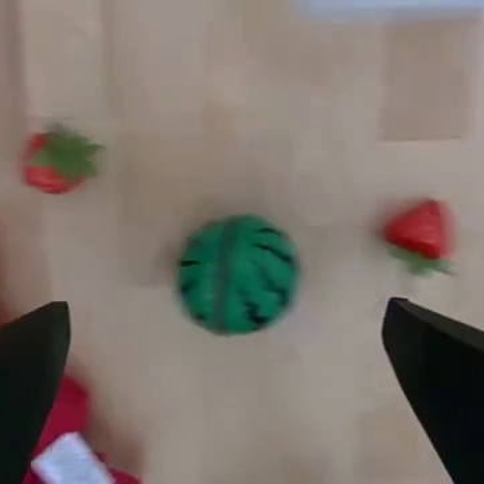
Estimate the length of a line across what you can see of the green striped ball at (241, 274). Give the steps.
Actual size ≈ 5.8 cm
Edges: (176, 274), (297, 274)
Size in pixels = 297 − 176 = 121 px
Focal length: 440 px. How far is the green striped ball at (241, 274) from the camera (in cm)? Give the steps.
Distance from the camera = focal length × actual size ÷ size in pixels = 440 × 5.8 ÷ 121 = 21.1 cm
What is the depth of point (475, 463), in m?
0.08
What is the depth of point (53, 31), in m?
0.22
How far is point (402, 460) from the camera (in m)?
0.28
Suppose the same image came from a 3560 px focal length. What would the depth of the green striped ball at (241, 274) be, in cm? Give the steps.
Distance from the camera = focal length × actual size ÷ size in pixels = 3560 × 5.8 ÷ 121 = 170.6 cm
